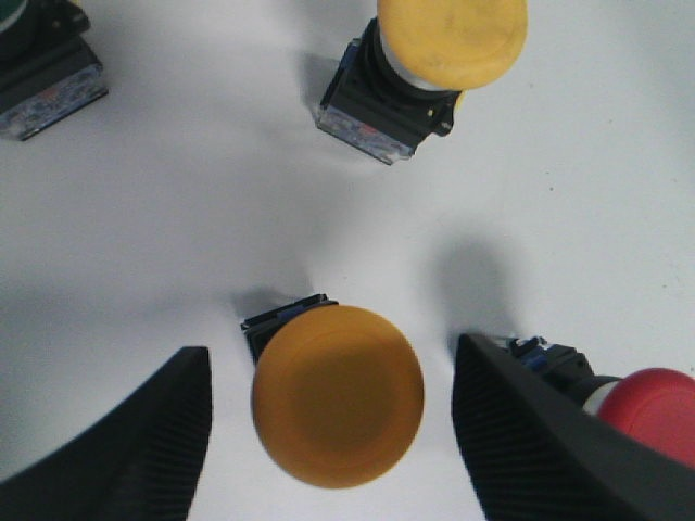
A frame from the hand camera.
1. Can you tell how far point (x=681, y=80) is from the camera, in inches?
10in
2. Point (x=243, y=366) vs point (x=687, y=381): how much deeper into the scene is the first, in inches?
2in
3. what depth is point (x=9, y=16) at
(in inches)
5in
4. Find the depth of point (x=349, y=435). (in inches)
5in
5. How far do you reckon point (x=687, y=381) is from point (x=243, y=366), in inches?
6in
